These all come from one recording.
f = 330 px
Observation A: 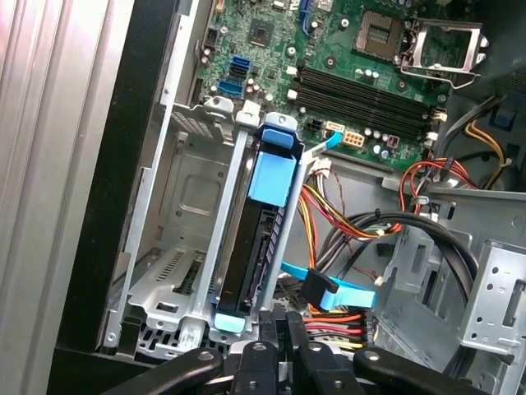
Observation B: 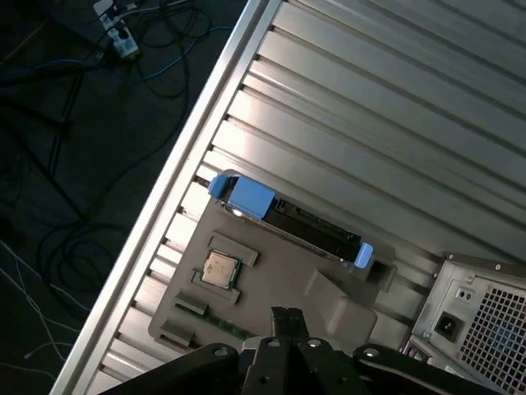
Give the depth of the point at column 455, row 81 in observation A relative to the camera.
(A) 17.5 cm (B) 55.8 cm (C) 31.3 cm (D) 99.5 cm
(C)

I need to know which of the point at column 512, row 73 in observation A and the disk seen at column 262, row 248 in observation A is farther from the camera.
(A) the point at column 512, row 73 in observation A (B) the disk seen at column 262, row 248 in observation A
(A)

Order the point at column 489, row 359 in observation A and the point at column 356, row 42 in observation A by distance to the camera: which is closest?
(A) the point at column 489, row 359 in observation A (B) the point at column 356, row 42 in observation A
(A)

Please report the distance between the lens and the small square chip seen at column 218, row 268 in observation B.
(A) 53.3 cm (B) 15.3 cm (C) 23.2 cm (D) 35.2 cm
(D)

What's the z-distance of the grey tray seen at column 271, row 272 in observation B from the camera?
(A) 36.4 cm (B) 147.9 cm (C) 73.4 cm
(A)

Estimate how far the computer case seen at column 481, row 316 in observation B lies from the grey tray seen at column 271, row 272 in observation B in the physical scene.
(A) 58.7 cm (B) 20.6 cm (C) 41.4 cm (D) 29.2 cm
(B)

